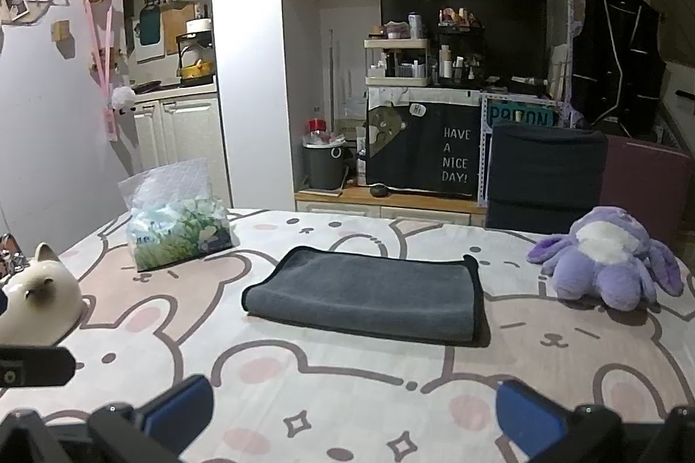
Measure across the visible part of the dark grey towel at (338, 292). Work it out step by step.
Real size: about 30.5 cm
Opposite edges: (248, 288), (482, 300)
Size in the image = sqrt((482 - 248)^2 + (300 - 288)^2) = 234 px
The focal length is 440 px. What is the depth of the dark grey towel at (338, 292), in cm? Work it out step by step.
Distance from the camera = focal length * real size / size in the image = 440 * 30.5 / 234 = 57.4 cm
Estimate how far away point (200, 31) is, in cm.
218.2
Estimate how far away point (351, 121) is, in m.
2.635
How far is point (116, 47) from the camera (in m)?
1.081
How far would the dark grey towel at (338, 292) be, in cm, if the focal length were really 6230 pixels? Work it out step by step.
Distance from the camera = focal length * real size / size in the image = 6230 * 30.5 / 234 = 812.0 cm
